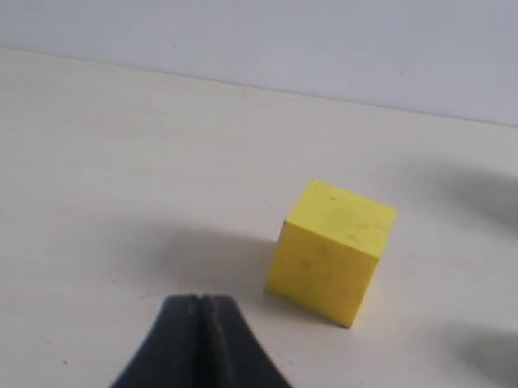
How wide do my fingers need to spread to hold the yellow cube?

2.3 inches

